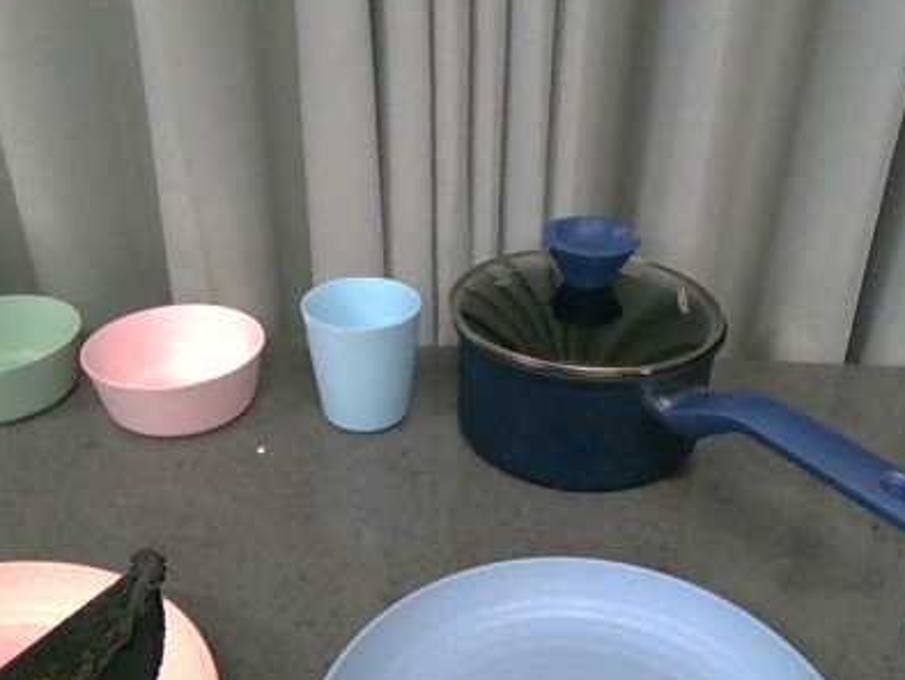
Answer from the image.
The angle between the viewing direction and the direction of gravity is 64°.
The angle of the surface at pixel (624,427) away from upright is 9°.
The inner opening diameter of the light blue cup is 77 millimeters.
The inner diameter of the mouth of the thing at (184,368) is 112 millimeters.
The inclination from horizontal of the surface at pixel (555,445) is 81°.
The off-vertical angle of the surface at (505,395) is 9°.
